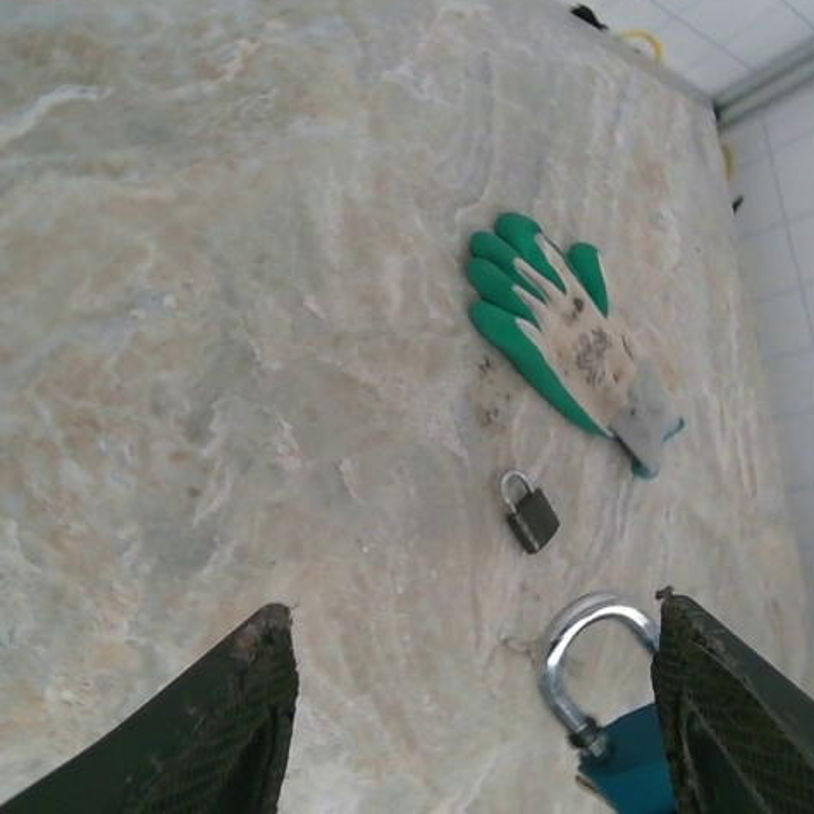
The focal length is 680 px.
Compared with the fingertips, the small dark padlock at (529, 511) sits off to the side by 3.6 centimetres right.
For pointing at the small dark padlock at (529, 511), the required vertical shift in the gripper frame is down.
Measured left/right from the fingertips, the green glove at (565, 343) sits 6.4 centimetres right.
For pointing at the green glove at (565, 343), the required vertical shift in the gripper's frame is down.
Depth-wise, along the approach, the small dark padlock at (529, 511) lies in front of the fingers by 27.0 centimetres.
